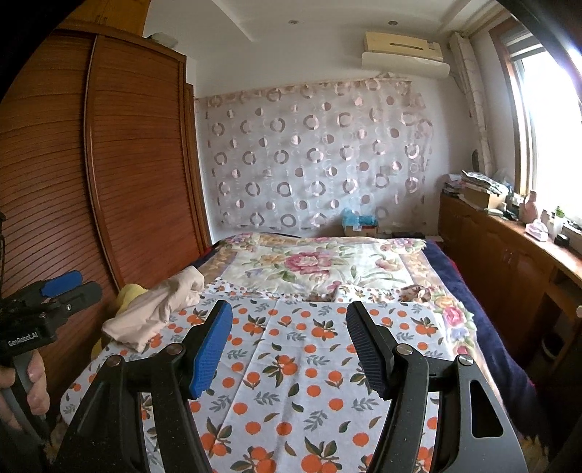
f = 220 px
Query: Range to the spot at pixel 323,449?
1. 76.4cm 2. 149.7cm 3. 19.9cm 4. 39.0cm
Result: 3
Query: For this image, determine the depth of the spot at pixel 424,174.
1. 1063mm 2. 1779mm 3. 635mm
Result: 2
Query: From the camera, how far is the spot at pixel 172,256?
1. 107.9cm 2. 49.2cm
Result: 1
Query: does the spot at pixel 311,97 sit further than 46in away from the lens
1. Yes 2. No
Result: 1
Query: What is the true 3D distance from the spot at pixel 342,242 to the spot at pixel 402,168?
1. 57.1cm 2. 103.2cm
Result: 2
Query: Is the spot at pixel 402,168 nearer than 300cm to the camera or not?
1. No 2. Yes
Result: 2
